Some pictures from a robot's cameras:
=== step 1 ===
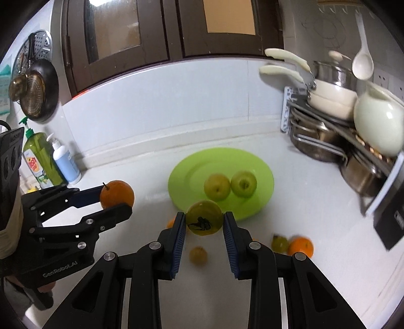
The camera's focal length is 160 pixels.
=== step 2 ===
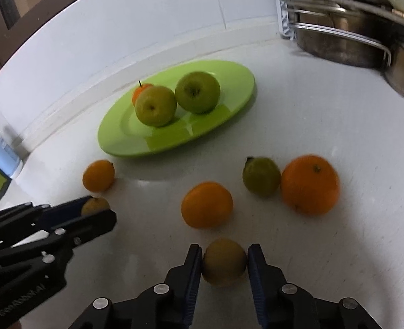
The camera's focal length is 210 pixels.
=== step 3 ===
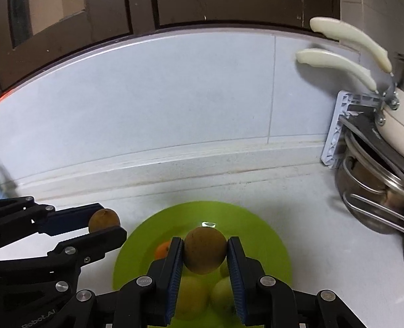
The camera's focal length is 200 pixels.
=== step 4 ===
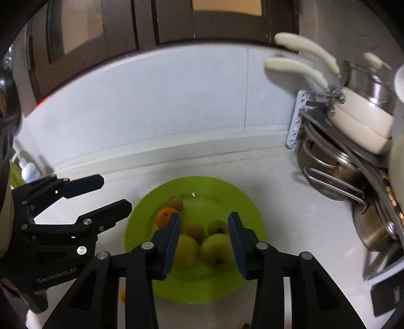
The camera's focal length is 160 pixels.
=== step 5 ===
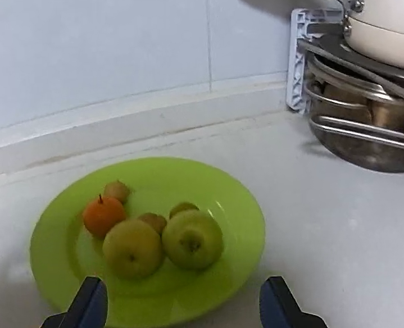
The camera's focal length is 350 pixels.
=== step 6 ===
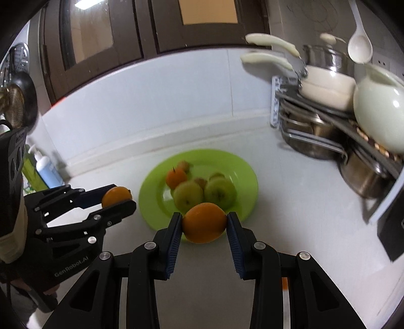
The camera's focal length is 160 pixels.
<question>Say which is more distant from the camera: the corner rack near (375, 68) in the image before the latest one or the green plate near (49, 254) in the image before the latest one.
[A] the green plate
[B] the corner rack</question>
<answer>B</answer>
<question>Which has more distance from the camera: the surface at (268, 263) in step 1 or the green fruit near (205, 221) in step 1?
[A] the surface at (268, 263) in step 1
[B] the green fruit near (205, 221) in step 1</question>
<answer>B</answer>
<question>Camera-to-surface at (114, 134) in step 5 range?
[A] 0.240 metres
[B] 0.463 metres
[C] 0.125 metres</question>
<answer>B</answer>
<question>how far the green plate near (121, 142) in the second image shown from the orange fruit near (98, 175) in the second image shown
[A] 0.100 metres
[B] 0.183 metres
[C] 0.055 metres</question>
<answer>C</answer>
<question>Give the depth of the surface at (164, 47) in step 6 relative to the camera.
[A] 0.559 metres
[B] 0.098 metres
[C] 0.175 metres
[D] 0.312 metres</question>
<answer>D</answer>
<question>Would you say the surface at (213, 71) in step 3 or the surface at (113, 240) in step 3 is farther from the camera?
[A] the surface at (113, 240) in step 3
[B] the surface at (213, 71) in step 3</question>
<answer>B</answer>
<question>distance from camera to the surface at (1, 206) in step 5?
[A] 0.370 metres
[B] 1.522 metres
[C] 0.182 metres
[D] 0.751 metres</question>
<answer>A</answer>
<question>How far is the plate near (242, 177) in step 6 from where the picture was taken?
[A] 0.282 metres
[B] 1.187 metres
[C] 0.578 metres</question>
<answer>A</answer>
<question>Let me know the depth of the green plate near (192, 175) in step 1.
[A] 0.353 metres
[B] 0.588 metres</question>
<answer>A</answer>
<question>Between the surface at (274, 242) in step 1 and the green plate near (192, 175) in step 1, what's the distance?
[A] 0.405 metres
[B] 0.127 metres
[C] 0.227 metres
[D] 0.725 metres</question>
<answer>C</answer>
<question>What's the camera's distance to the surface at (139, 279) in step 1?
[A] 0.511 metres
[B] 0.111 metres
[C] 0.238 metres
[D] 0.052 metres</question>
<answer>D</answer>
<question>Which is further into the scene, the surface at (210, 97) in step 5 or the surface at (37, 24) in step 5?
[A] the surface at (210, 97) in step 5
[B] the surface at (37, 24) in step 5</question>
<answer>A</answer>
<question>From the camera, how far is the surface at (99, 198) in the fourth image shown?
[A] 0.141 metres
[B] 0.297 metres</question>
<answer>B</answer>
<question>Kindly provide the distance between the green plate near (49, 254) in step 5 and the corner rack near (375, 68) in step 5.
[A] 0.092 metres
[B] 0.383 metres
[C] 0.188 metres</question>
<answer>B</answer>
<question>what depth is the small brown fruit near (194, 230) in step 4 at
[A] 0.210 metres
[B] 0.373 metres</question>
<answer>A</answer>
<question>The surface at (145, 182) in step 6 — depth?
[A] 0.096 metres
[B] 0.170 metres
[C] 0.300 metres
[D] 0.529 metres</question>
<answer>C</answer>
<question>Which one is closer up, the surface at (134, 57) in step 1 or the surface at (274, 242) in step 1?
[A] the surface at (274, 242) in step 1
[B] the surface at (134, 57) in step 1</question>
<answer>A</answer>
